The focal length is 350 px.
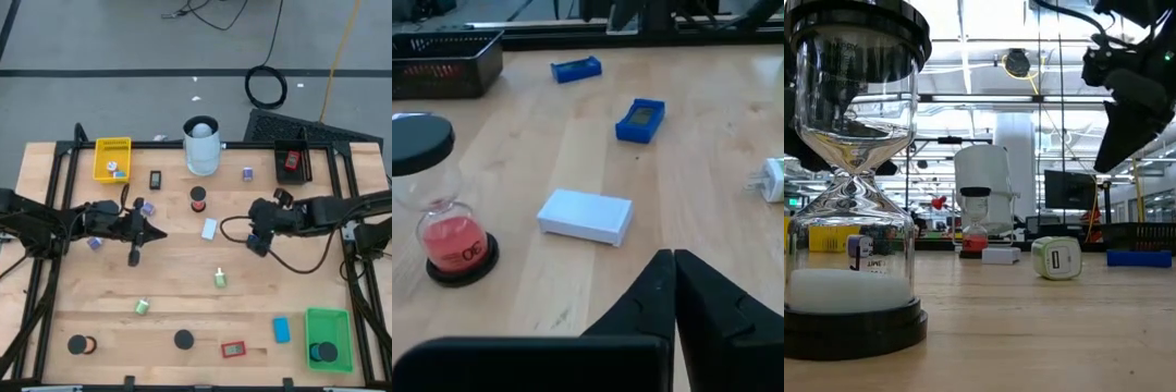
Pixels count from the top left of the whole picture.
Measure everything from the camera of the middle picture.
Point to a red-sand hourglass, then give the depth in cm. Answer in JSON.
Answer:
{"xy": [440, 196], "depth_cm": 20.8}

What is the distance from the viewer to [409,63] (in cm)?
43.8

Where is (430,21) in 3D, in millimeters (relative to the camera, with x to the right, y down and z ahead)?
(-1505, -1695, 3658)

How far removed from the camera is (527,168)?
1.085 ft

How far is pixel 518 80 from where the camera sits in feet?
1.617

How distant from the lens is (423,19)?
372.8 cm

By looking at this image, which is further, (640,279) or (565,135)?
(565,135)

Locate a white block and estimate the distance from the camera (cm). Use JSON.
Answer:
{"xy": [586, 216], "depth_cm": 24.9}

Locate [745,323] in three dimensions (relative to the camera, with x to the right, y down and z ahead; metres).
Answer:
(0.028, 0.022, 0.059)

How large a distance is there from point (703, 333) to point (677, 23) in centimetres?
59.1

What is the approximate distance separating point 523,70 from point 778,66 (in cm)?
35.8

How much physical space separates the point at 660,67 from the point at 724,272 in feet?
1.157

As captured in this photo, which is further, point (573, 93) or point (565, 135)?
point (573, 93)

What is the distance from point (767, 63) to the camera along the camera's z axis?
46.5cm

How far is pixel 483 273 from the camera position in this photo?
0.786 ft

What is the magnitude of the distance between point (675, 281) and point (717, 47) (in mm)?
541

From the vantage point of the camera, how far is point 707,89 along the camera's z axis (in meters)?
0.417

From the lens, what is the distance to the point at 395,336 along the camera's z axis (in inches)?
8.48

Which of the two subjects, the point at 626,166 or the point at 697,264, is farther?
the point at 626,166
